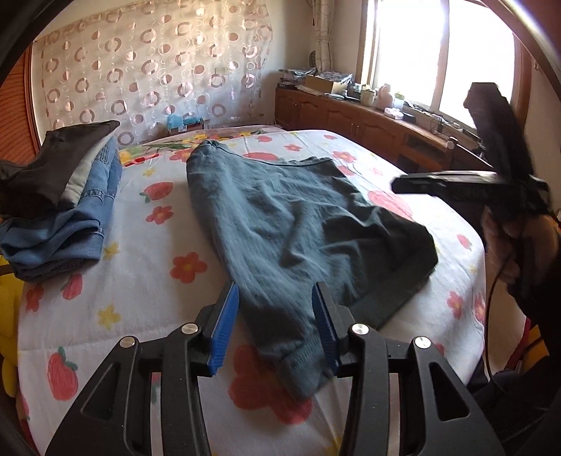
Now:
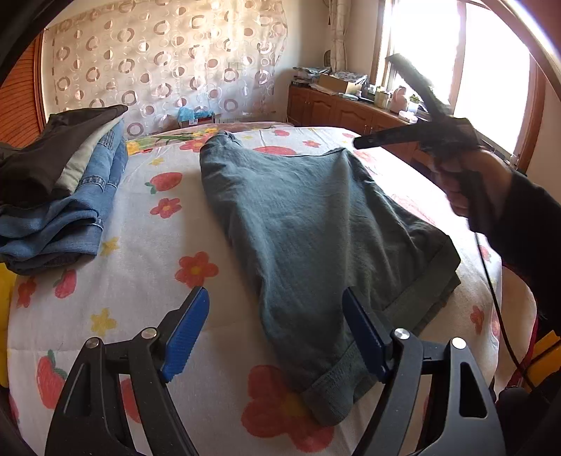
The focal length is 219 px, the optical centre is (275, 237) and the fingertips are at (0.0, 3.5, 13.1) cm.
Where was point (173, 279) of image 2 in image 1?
[168, 275]
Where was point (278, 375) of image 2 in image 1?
[258, 353]
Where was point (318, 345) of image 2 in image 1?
[285, 331]
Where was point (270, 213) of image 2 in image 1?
[251, 216]
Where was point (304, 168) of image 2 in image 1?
[284, 172]
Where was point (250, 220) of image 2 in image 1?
[232, 223]
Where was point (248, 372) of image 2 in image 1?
[234, 351]
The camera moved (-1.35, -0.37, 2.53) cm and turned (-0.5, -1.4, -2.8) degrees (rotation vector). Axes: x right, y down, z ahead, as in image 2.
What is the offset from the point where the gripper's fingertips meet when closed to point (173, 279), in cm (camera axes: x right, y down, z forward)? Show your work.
Same point in image 1: (168, 275)
Lens distortion: significant, but it mostly cancels in the depth
Corrected for the turn = (168, 275) rotated by (0.5, 1.4, 2.8) degrees = (173, 268)
Shift in y = 268 − 279 = -11 px
Pixels from centre = 268 − 237 = 31 px
Depth = (focal length × move down − pixels from centre × move ahead) ÷ shift = (219 × (-0.37) − 31 × 2.53) ÷ (-11) = (-81.03 − 78.43) ÷ (-11) = -159.46 ÷ (-11) = 14.5 cm
Right of the camera ≈ -7.4 cm
Down from the camera ≈ 3.0 cm
From the fingertips = (right, down, depth) − fingertips = (-7.4, 3.0, 14.5) − (0.0, 3.5, 13.1) = (-7.4, -0.5, 1.4) cm
Would the fingertips close on that exact spot? no
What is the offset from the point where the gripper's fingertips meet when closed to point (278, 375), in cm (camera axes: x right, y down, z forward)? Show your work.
Same point in image 1: (258, 353)
Lens distortion: too large to triangulate
Depth ≈ 11.4 cm
Right of the camera ≈ 0.2 cm
Down from the camera ≈ 8.4 cm
From the fingertips = (right, down, depth) − fingertips = (0.2, 8.4, 11.4) − (0.0, 3.5, 13.1) = (0.2, 4.9, -1.7) cm
Would the fingertips close on that exact spot? no
